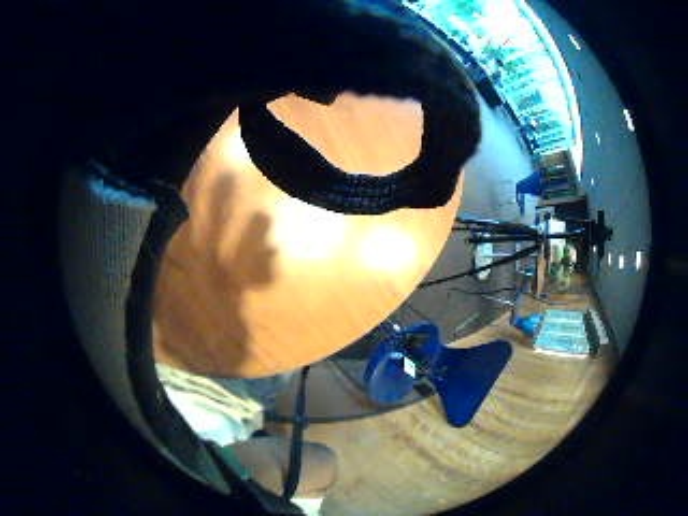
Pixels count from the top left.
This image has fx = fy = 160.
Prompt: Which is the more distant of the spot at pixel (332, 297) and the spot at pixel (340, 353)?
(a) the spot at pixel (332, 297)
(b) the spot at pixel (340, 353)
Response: (b) the spot at pixel (340, 353)

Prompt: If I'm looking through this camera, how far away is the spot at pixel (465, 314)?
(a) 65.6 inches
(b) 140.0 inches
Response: (a) 65.6 inches

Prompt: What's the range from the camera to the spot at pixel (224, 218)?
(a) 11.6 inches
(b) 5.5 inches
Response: (b) 5.5 inches

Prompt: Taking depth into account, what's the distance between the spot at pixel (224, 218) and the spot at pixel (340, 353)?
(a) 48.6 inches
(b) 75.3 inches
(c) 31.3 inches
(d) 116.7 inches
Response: (a) 48.6 inches

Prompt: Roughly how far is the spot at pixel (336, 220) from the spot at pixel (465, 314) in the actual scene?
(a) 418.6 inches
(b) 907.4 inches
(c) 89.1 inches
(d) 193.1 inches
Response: (c) 89.1 inches

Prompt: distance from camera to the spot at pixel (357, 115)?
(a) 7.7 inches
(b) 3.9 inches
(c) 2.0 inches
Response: (a) 7.7 inches

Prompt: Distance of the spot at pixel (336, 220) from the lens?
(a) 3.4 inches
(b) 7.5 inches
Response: (b) 7.5 inches

